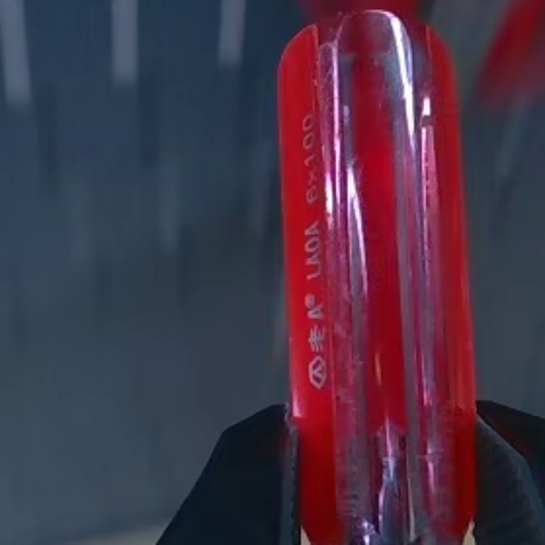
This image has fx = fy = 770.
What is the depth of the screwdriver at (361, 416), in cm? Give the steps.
True span ≈ 2.2 cm
Edge pixels: (292, 419), (474, 412)
Span in pixels = √((474 − 292)² + (419 − 412)²) = 182 px
Depth = focal length × true span ÷ span in pixels = 770 × 2.2 ÷ 182 = 9.3 cm
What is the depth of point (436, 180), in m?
0.09
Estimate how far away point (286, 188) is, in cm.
9.9
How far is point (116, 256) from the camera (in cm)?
19.6
